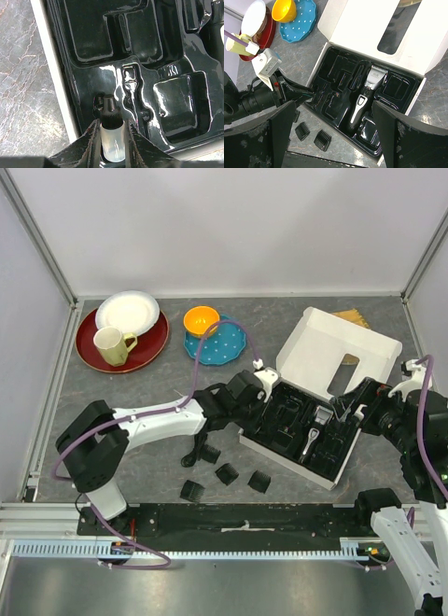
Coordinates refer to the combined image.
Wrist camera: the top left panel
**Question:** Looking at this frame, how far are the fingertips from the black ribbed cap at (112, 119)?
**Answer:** 15mm

